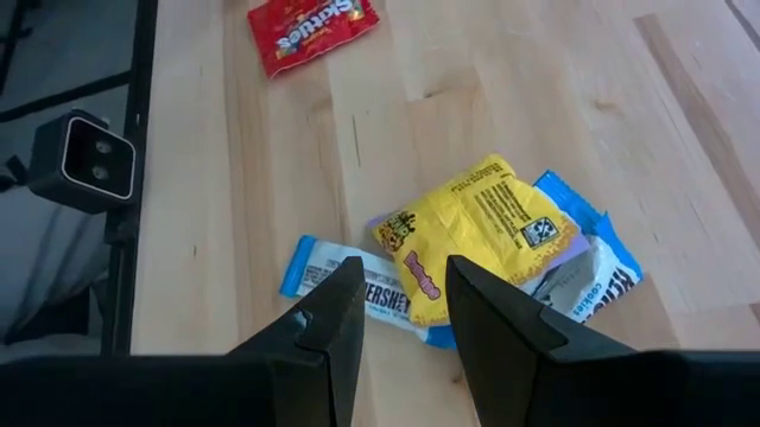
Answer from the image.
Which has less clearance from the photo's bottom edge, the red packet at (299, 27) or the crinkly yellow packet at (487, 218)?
the crinkly yellow packet
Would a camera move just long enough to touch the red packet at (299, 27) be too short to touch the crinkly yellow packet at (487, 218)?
no
